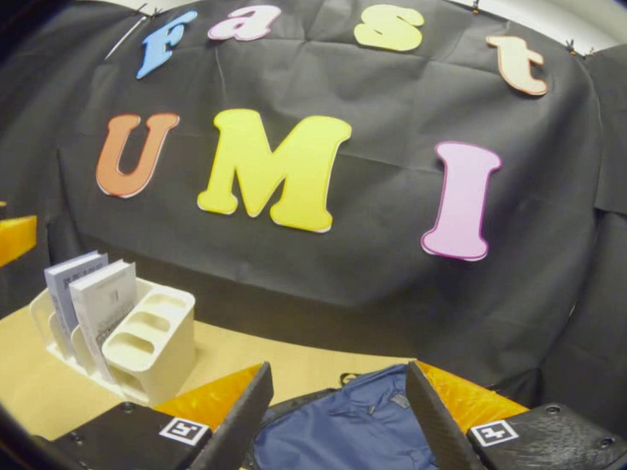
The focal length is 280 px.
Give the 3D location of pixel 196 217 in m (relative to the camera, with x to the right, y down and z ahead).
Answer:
(-0.304, -0.059, 0.685)

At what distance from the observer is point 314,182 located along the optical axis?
631 mm

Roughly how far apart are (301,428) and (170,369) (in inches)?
10.03

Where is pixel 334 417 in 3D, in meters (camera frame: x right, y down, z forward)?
(0.029, 0.338, 0.367)

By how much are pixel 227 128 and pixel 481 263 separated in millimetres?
733

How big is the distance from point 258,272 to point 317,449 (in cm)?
46.0

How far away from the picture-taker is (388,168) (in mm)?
605

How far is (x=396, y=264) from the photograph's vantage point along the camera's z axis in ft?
1.940

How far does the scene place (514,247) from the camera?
529 millimetres

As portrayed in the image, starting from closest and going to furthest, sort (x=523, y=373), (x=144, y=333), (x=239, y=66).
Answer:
(x=144, y=333) < (x=523, y=373) < (x=239, y=66)

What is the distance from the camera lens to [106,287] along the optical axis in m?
0.355

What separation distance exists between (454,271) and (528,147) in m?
0.427

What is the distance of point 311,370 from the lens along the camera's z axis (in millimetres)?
569

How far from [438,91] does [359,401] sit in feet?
2.689

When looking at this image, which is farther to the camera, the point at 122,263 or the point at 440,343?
the point at 440,343

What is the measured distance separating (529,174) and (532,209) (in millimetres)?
105

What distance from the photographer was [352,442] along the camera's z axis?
316mm

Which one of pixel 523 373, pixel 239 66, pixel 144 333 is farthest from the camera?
pixel 239 66

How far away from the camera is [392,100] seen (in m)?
0.605

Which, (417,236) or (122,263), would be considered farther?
(417,236)

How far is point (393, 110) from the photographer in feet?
1.983

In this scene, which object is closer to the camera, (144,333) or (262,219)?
(144,333)

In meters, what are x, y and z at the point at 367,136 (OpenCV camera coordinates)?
(0.121, -0.265, 0.613)
